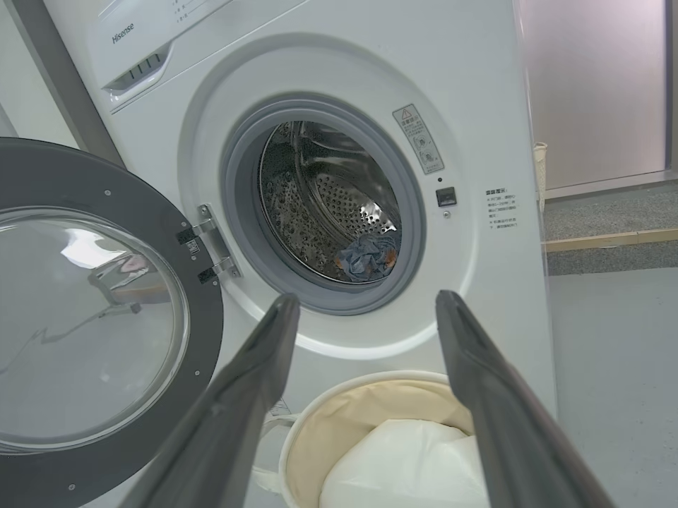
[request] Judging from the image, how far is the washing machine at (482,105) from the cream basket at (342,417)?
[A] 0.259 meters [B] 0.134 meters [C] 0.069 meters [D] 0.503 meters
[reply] [D]
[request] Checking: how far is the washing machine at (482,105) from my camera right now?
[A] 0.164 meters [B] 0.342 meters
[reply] [B]
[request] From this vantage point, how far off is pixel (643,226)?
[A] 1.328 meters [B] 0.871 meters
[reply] [B]
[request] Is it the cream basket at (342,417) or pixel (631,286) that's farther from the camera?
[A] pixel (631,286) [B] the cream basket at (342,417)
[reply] [A]
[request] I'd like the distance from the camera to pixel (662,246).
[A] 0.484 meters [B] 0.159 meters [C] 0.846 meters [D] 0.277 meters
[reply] [C]
